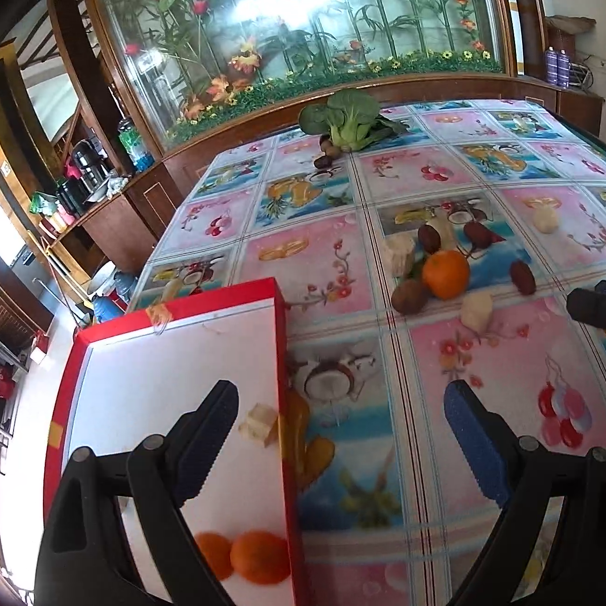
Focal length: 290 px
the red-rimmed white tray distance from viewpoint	19 centimeters
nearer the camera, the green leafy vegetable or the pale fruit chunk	the pale fruit chunk
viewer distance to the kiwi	18 centimeters
